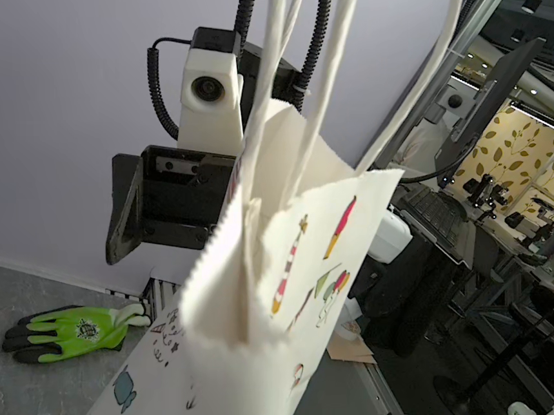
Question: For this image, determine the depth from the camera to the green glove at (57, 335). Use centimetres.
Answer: 66

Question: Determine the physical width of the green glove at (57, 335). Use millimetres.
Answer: 78

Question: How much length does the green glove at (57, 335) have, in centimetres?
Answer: 23

